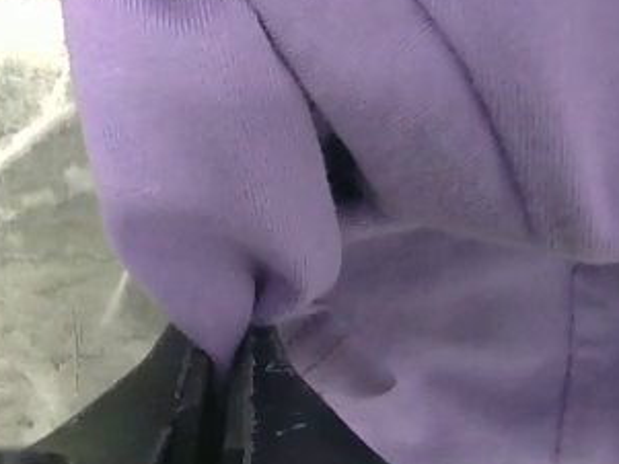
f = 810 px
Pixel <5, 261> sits 14.1 centimeters from the camera.
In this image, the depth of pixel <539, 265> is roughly 14.8 centimeters.
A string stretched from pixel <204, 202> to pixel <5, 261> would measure 4.6 centimeters.
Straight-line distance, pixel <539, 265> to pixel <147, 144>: 7.5 centimeters.
